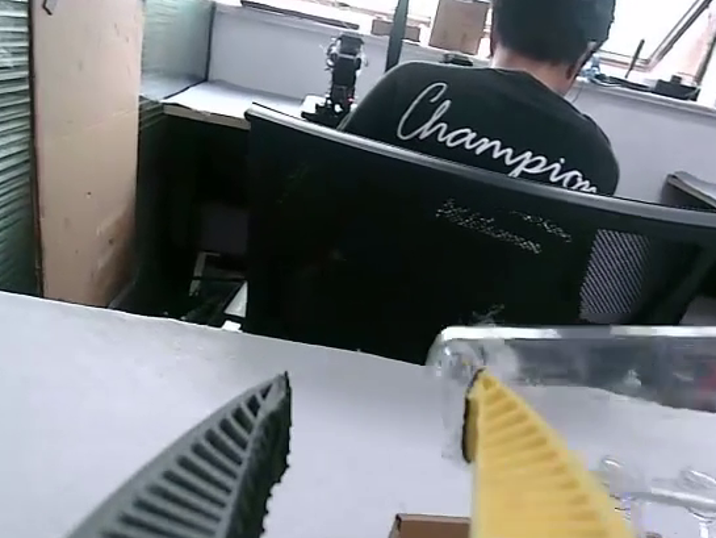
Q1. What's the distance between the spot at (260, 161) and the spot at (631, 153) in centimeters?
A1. 188.5 centimetres

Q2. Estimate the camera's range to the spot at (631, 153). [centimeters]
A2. 215.1 centimetres

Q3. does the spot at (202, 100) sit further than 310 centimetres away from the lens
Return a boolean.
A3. false

